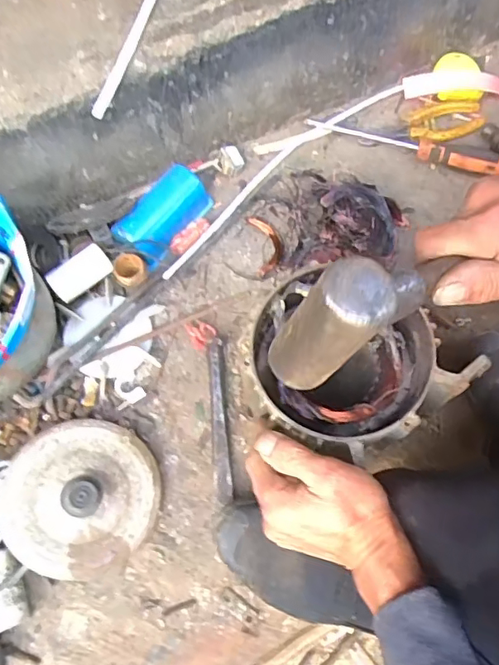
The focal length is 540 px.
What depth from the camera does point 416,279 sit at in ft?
1.008

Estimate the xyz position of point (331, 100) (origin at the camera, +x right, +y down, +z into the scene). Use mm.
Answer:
(107, -302, 703)

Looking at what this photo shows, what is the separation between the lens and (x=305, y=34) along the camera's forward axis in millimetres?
594

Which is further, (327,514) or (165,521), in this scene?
(165,521)

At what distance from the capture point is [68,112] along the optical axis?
1.782 ft

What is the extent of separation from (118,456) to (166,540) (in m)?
0.098

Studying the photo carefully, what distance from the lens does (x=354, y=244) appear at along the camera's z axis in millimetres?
608

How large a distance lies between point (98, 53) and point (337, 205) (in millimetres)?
289

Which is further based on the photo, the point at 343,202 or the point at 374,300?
the point at 343,202

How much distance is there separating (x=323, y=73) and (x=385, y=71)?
0.324 ft

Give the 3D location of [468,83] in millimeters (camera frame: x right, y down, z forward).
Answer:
(291, -330, 702)

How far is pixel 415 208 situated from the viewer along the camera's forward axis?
66.1 cm

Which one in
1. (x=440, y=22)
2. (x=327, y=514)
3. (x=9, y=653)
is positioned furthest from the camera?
(x=440, y=22)

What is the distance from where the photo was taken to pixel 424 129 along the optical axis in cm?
68.4

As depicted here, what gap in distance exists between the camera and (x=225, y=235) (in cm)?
65.8

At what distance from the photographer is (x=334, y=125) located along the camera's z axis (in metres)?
0.701

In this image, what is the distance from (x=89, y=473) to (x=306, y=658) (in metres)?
0.361

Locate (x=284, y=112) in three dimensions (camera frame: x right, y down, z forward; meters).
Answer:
(0.045, -0.279, 0.691)

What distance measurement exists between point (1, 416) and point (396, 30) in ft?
2.104

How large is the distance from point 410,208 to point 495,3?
0.315 meters

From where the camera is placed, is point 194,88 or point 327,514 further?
point 194,88

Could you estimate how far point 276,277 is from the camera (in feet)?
2.071

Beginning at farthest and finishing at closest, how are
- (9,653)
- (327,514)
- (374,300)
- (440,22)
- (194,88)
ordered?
(440,22), (194,88), (9,653), (327,514), (374,300)
